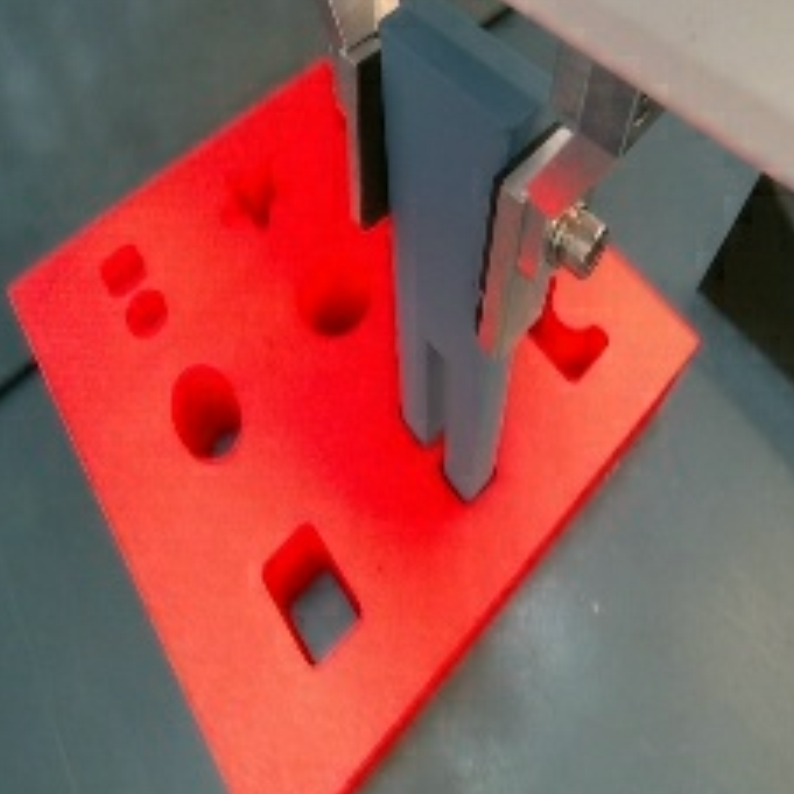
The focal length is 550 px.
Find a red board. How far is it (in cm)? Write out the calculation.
Position in the image: (236, 288)
Endpoints: (74, 240), (504, 593)
Apparent size = √((504 - 74)² + (593 - 240)²) = 556 px
Actual size ≈ 23.8 cm
Distance from the camera = focal length · actual size / apparent size = 550 · 23.8 / 556 = 23.5 cm
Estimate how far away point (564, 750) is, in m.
0.226
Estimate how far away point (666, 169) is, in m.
0.349
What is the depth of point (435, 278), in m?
0.157
